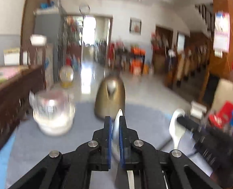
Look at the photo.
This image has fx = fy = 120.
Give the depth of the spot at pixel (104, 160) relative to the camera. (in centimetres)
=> 7.1
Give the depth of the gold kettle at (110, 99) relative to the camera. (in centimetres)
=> 53.5
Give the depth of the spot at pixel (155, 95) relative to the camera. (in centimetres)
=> 263.0
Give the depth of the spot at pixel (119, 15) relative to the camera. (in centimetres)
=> 391.7
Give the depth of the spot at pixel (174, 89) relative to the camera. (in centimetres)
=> 295.2
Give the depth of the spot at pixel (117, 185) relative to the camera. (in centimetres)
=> 28.8
